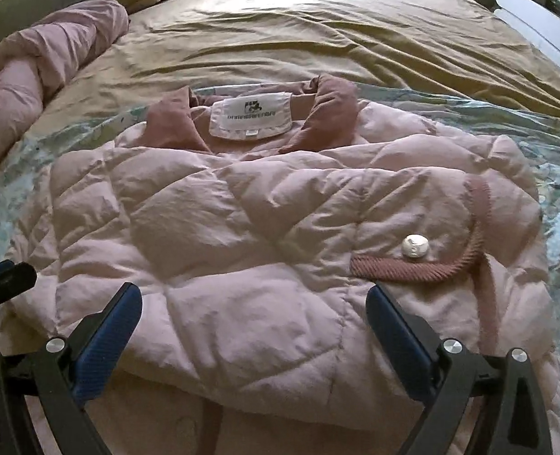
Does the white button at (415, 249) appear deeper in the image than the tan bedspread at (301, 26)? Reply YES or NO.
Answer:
NO
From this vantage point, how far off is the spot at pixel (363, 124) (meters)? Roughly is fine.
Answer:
0.25 meters
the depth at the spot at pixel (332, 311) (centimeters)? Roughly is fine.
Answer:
12 centimeters
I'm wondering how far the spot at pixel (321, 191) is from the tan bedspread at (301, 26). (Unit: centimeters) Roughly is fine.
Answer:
50 centimeters
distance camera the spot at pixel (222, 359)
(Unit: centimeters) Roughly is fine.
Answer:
11 centimeters
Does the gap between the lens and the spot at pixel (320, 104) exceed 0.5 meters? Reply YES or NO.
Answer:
NO
